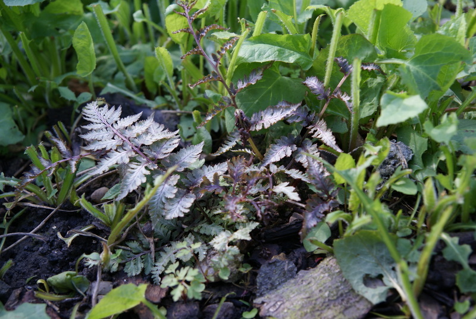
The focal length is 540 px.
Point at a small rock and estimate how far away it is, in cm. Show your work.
Position in the image: (274, 274)
Endpoints: (256, 291), (291, 262)
Apparent size = √((291 − 256)² + (291 − 262)²) = 45 px
Physical size ≈ 3.8 cm
Depth = focal length × physical size / apparent size = 540 × 3.8 / 45 = 45.6 cm
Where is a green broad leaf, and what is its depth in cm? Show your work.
Position in the image: (277, 49)
Endpoints: (240, 49), (309, 49)
Apparent size = 309 − 240 = 69 px
Physical size ≈ 6.5 cm
Depth = focal length × physical size / apparent size = 540 × 6.5 / 69 = 50.9 cm
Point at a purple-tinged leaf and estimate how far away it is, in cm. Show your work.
Position in the image: (272, 115)
Endpoints: (251, 125), (300, 103)
Apparent size = √((300 − 251)² + (125 − 103)²) = 54 px
Physical size ≈ 4.7 cm
Depth = focal length × physical size / apparent size = 540 × 4.7 / 54 = 47.0 cm
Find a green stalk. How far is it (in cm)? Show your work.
Position in the image: (354, 102)
Endpoints: (351, 150), (357, 58)
Apparent size = √((357 − 351)² + (150 − 58)²) = 92 px
Physical size ≈ 7.8 cm
Depth = focal length × physical size / apparent size = 540 × 7.8 / 92 = 45.8 cm
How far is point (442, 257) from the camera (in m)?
0.407
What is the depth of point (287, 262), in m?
0.453
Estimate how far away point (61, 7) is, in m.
0.639
